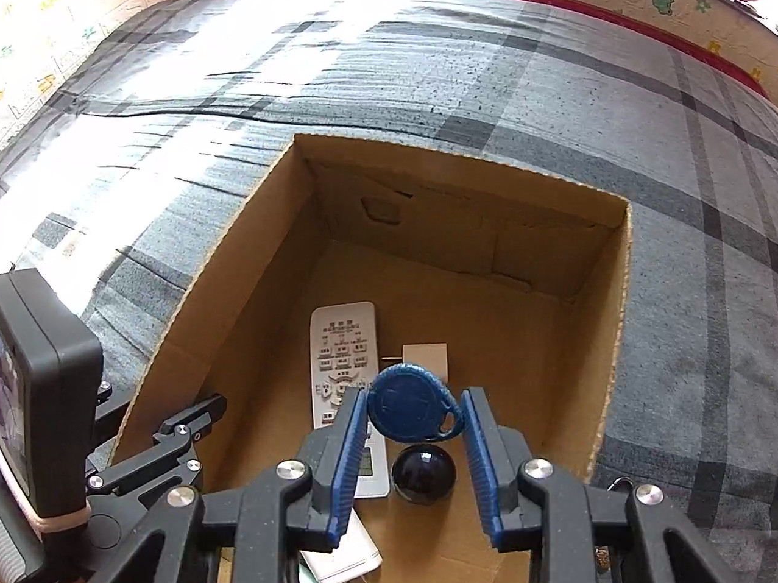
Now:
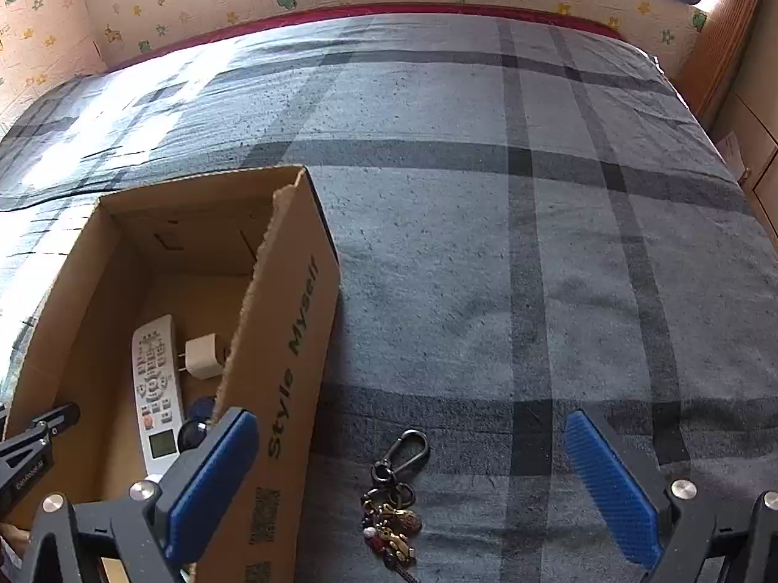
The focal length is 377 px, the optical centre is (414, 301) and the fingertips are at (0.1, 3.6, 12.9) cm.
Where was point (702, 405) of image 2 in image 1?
out of view
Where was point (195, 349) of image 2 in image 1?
[416, 359]
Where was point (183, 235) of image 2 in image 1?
[409, 212]
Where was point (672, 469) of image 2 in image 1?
out of view
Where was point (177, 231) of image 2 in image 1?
[404, 206]
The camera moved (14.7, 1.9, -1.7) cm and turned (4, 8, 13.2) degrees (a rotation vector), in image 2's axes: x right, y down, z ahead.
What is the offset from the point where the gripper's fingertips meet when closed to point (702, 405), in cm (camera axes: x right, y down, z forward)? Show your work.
In image 1: out of view, so can't triangulate
Estimated depth ≈ 22.8 cm
Right of the camera ≈ 23.1 cm
Down from the camera ≈ 8.3 cm
Offset = (right, down, depth) - fingertips = (23.1, 8.3, 22.8) - (0.1, 3.6, 12.9) = (23.0, 4.7, 9.9) cm
Would the fingertips close on that exact spot? no
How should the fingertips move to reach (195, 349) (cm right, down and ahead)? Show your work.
In image 1: (416, 359)
Lens distortion: too large to triangulate
Estimated depth ≈ 25.0 cm
Right of the camera ≈ -16.7 cm
Down from the camera ≈ 3.7 cm
Offset = (right, down, depth) - fingertips = (-16.7, 3.7, 25.0) - (0.1, 3.6, 12.9) = (-16.8, 0.1, 12.1) cm
Would the fingertips close on that exact spot? no
